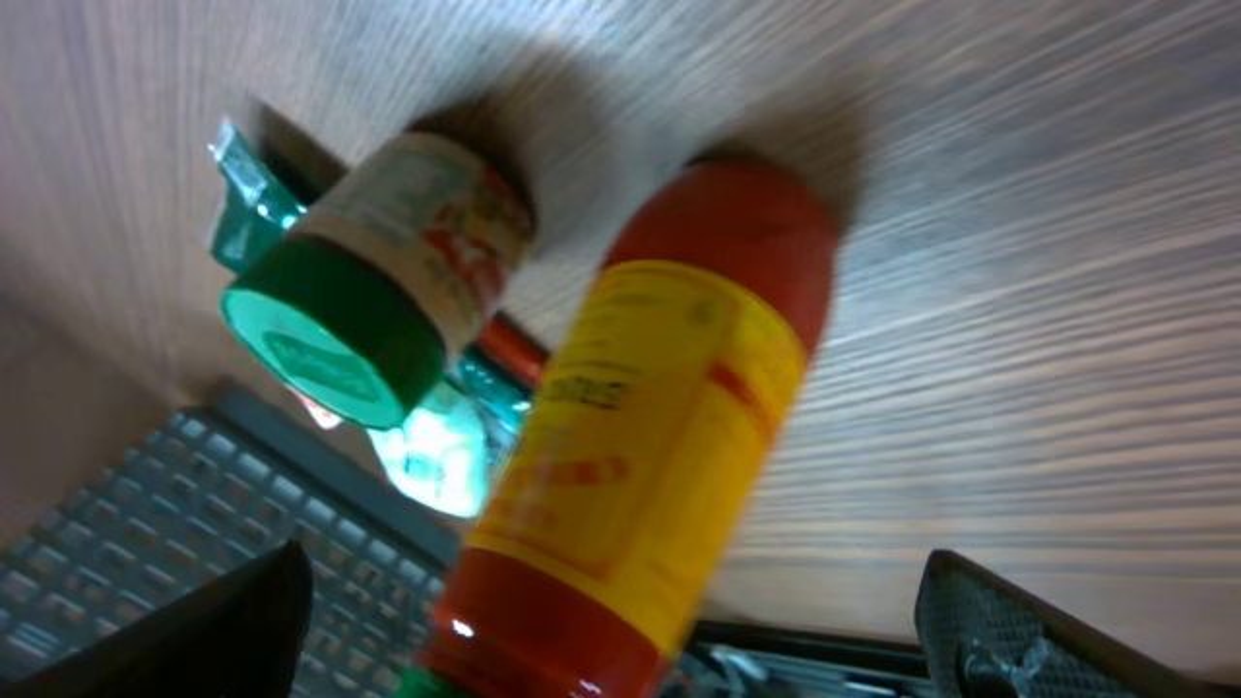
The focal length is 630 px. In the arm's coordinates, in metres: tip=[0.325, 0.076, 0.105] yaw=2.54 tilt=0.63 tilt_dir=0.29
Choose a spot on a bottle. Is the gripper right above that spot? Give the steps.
Bottle: pixel (666, 396)
Spot straight below the gripper: (783, 210)
Offset right in the image ≈ -0.008 m
Offset up in the image ≈ -0.011 m
Image right, in the arm's axes = (cos(yaw), sin(yaw)) = (cos(2.54), sin(2.54)) = (-0.824, 0.566)
Image up, in the arm's axes = (-sin(yaw), cos(yaw)) = (-0.566, -0.824)
Move = offset right · image right + offset up · image up = -0.008 · (-0.824, 0.566) + (-0.011) · (-0.566, -0.824) = (0.013, 0.005) m
Target = tip + move = (0.325, 0.076) + (0.013, 0.005) = (0.338, 0.081) m
Distance to move = √(0.013² + 0.005²) = 0.014 m
Lined up (within 0.02 m)? 0.014 < 0.02, so yes
